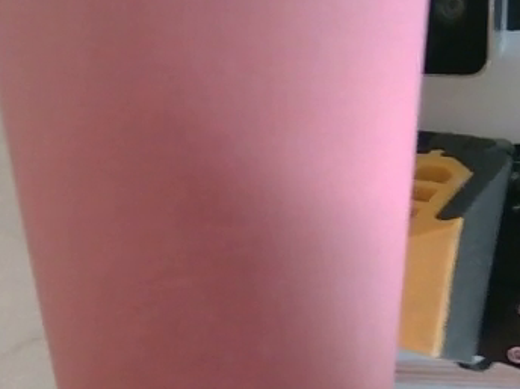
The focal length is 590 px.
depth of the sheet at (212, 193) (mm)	50
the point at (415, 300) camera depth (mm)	140
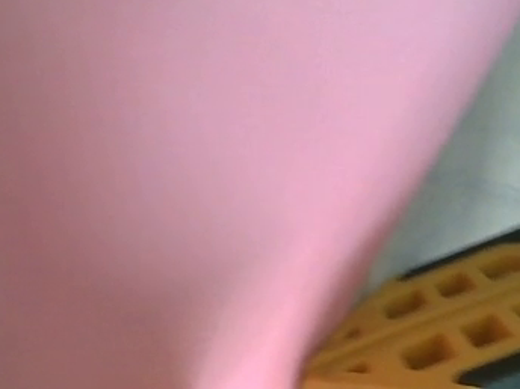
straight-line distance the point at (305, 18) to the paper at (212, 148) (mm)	28
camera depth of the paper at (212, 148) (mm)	88
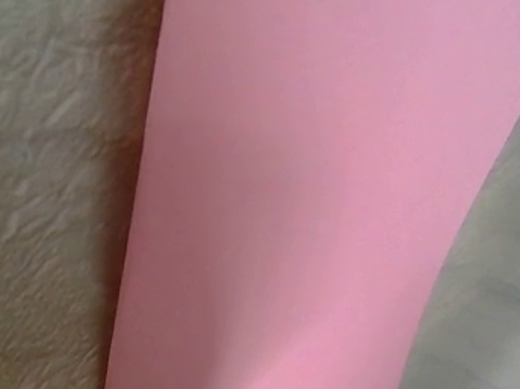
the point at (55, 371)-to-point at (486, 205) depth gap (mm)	112
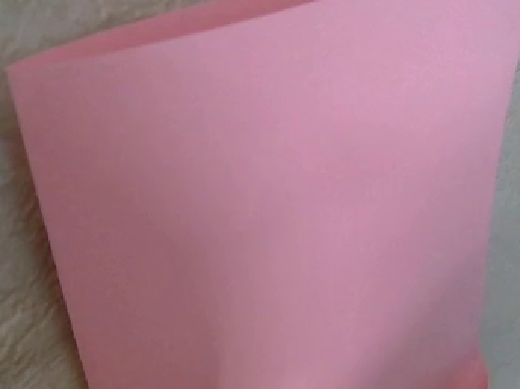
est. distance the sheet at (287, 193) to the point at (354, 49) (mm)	22
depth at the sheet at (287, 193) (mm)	84
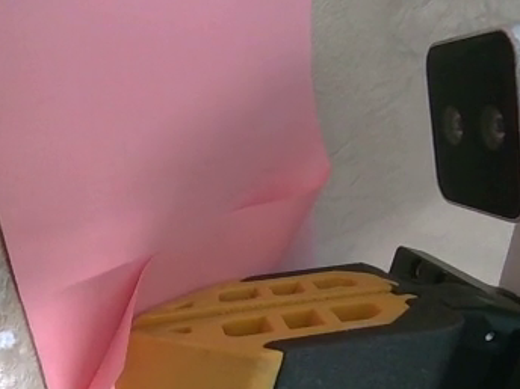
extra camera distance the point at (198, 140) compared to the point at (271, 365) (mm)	30
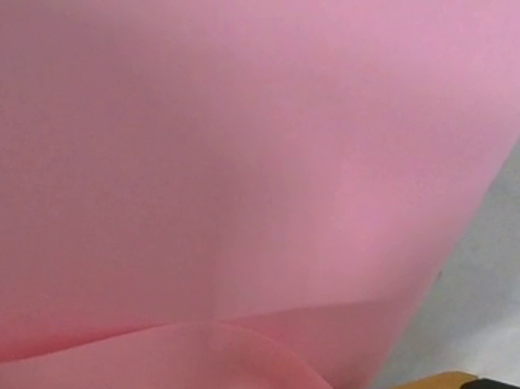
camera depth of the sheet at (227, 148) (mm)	72
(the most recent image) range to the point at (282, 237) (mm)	87
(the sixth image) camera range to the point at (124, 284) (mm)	70
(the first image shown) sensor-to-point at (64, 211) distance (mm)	52
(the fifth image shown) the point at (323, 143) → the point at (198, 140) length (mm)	55
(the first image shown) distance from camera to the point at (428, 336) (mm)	142
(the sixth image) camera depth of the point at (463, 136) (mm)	109
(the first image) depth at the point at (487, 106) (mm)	192
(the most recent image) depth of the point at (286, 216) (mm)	85
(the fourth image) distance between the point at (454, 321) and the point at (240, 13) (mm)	97
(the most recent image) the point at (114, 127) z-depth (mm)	60
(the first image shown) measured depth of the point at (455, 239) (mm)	138
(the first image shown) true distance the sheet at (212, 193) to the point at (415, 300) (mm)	102
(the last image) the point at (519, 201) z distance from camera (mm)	139
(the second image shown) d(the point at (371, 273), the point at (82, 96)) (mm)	99
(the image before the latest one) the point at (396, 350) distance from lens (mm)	113
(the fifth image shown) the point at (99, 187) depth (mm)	117
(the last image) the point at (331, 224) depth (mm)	94
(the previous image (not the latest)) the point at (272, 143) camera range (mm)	162
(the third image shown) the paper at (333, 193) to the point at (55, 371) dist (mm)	60
